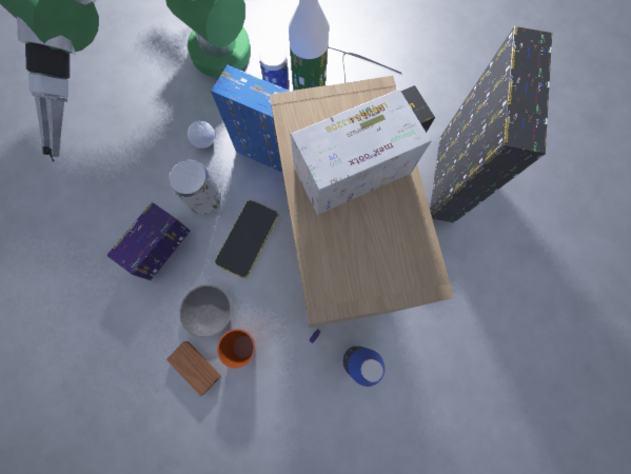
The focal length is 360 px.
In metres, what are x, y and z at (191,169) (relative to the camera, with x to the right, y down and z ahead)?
(-0.230, -0.126, 0.664)

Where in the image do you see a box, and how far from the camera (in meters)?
[358, 151], 0.358 meters

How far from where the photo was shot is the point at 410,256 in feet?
1.343

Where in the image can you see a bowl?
(205, 311)

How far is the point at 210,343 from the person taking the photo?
69.1 cm

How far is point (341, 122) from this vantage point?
0.366 metres

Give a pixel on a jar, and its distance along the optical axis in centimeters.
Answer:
(274, 65), 73.5 centimeters

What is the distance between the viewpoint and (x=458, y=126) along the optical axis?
0.683 meters

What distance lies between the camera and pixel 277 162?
745 mm

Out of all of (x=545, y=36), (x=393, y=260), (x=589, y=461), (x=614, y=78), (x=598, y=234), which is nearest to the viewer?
(x=393, y=260)

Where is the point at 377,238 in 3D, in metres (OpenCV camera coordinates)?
(0.071, 0.002, 0.414)

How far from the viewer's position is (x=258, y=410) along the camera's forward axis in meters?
0.663

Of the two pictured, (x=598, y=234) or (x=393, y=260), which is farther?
(x=598, y=234)

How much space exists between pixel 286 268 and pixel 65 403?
0.477m

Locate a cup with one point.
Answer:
[236,348]

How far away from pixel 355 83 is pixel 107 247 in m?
0.592

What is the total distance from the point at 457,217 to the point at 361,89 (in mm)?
377

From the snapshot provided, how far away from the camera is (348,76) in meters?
0.848

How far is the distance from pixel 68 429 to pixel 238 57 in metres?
0.823

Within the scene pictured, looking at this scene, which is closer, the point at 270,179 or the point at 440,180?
the point at 440,180

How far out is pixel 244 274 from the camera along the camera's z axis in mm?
718
